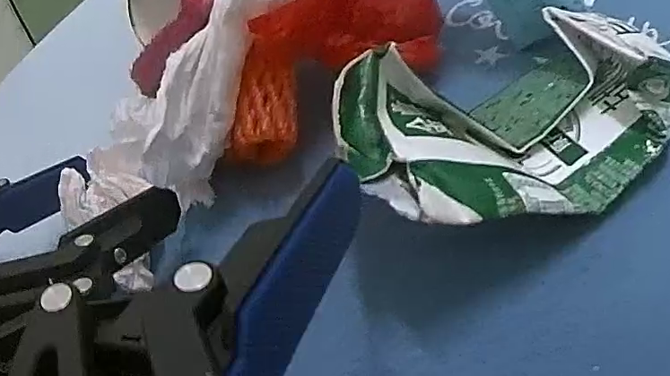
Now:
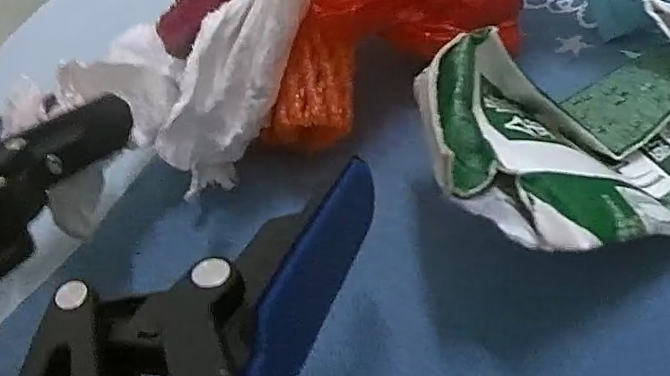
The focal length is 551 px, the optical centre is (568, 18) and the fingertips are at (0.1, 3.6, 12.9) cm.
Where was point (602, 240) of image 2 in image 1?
[482, 216]
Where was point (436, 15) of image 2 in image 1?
[361, 36]
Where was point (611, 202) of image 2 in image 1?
[493, 184]
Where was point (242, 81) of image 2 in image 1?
[203, 107]
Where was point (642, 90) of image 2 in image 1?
[545, 91]
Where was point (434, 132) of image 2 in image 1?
[334, 130]
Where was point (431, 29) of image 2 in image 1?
[358, 49]
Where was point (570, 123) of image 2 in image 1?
[470, 121]
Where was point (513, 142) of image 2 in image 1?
[411, 138]
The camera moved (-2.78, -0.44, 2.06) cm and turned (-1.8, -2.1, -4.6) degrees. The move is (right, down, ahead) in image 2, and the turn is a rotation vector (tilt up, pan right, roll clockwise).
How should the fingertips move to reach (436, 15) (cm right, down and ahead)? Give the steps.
Same point in image 1: (361, 36)
Lens distortion: too large to triangulate
Estimated depth: about 18.5 cm
Right of the camera = (x - centre x) * depth / focal length = (436 - 568) * 18.5 / 551 = -4.4 cm
Down from the camera = (y - centre y) * depth / focal length = (15 - 18) * 18.5 / 551 = -0.1 cm
Offset = (right, down, depth) - fingertips = (-4.4, -0.1, 18.5) - (0.1, 3.6, 12.9) = (-4.5, -3.7, 5.6) cm
Would closing now pinch that exact spot? no
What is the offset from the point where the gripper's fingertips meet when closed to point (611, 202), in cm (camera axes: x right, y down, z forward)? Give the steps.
Same point in image 1: (493, 184)
Lens distortion: small
With the camera's turn undone = (493, 184) rotated by (1.8, 2.1, 4.6) degrees = (502, 159)
Shift in x = 502 - 611 = -109 px
Pixels from centre = 502 - 568 = -66 px
Depth = (focal length * move right - pixels from centre * move ahead) / shift = (551 * (-2.78) - (-66) * 2.06) / (-109) = (-1531.78 - (-135.96)) / (-109) = -1395.82 / (-109) = 12.8 cm
Right of the camera: about 1.0 cm
Down from the camera: about 4.5 cm
Offset = (right, down, depth) - fingertips = (1.0, 4.5, 12.8) - (0.1, 3.6, 12.9) = (0.9, 0.9, -0.1) cm
Would closing now pinch that exact spot? yes
